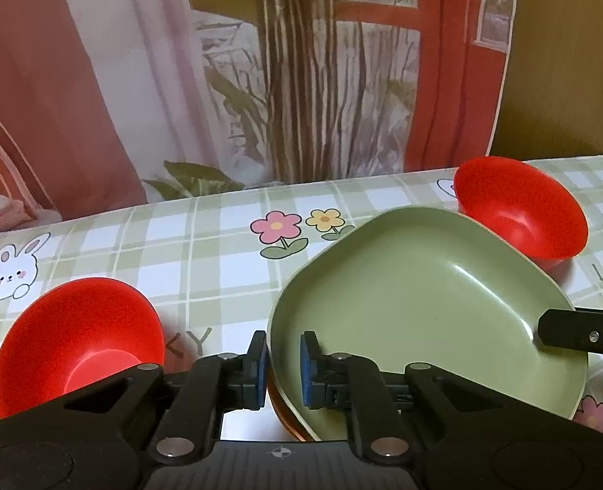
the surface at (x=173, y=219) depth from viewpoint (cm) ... 30.0
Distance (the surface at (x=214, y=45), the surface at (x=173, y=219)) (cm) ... 15.0
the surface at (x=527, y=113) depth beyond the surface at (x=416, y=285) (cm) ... 14.1
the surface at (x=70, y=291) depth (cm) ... 18.3
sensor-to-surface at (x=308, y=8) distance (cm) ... 23.4
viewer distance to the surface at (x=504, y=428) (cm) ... 5.8
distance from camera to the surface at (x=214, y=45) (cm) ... 24.4
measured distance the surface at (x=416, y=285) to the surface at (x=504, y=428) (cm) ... 13.7
